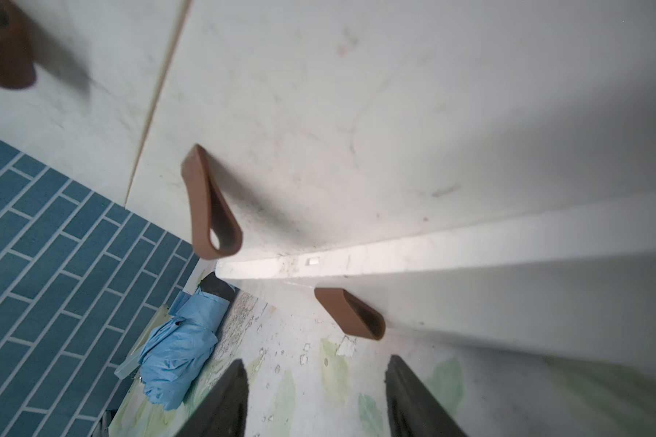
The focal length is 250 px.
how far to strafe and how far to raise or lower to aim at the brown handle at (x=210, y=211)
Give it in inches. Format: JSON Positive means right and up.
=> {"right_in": -1.2, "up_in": 2.3}
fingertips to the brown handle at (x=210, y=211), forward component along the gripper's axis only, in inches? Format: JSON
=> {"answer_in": 0.3}
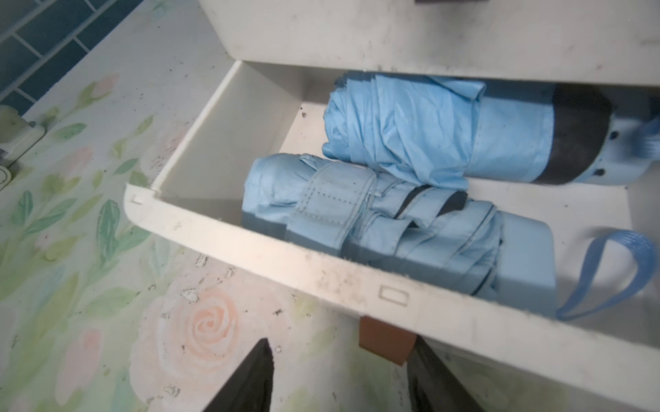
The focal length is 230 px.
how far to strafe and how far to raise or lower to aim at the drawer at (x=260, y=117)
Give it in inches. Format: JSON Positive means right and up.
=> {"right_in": -2.1, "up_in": 2.8}
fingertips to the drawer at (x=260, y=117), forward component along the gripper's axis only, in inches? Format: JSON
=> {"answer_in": 4.4}
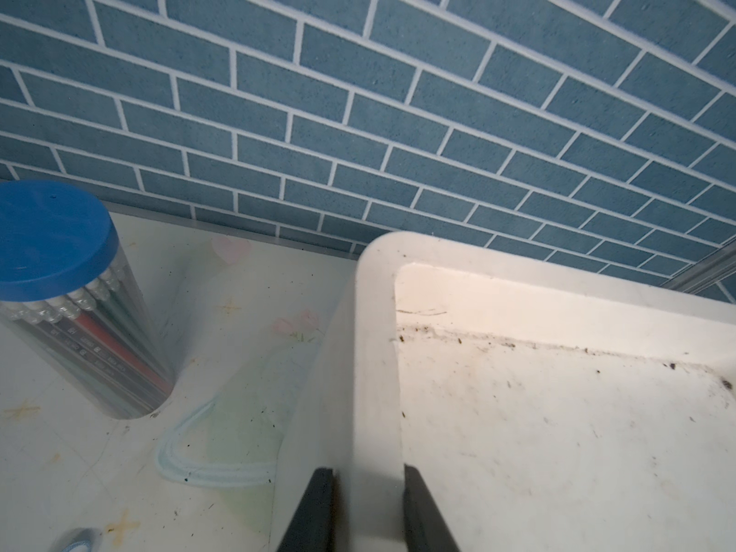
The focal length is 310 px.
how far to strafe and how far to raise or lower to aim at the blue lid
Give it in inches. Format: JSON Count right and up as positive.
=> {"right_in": -6.6, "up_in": 1.7}
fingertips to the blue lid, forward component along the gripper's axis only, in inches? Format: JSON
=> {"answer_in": 3.4}
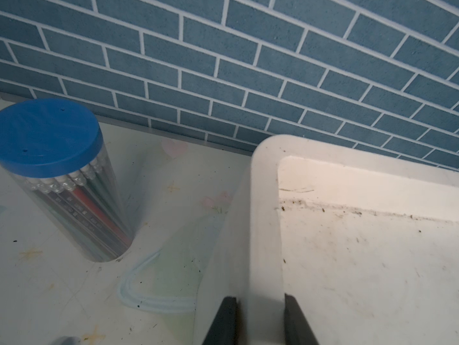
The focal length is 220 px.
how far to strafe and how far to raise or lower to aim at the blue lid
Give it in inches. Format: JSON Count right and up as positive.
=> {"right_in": -6.4, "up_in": 1.5}
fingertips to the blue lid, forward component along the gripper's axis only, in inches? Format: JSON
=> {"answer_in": 3.8}
